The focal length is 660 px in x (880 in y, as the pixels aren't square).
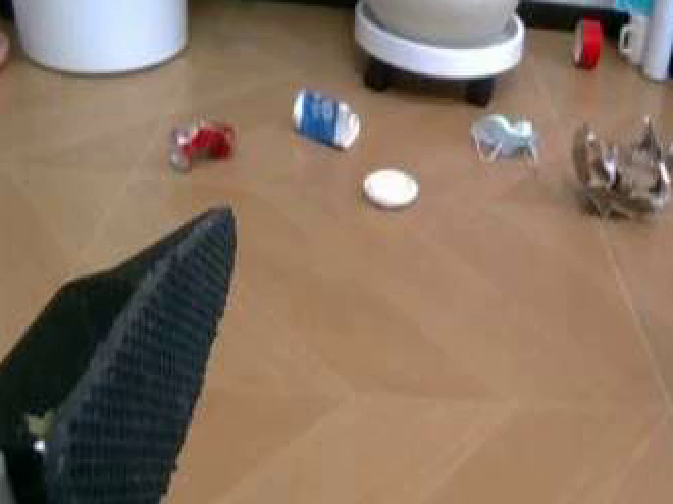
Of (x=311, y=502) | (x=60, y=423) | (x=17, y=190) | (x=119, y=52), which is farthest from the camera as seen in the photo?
(x=119, y=52)

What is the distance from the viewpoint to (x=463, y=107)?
56.71 inches

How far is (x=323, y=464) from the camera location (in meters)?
0.752

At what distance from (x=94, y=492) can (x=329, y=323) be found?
2.789 feet

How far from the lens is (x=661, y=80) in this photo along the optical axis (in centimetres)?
161.3

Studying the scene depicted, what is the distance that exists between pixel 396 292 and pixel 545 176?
43.6 cm

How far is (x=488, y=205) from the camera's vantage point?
3.776ft

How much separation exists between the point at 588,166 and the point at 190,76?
0.877 meters

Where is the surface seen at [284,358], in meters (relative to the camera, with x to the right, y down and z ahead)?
(-0.063, 0.101, 0.873)

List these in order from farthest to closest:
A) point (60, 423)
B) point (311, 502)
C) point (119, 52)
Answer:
point (119, 52) → point (311, 502) → point (60, 423)

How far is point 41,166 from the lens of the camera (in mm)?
1216

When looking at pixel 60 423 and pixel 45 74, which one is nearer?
pixel 60 423

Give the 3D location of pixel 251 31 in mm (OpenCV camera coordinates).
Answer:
(-212, -429, 1736)

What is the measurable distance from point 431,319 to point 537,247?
0.251m

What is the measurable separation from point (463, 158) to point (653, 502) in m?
0.680

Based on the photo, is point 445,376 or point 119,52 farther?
point 119,52

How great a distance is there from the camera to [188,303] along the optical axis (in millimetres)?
100

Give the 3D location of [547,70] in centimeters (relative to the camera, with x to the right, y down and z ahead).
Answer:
(54.7, -35.4, 162.6)

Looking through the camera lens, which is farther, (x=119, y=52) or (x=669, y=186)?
(x=119, y=52)

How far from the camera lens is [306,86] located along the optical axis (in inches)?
58.80

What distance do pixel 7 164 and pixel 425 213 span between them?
715 millimetres

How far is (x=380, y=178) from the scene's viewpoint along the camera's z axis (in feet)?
3.855

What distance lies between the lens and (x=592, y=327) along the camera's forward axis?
3.006ft
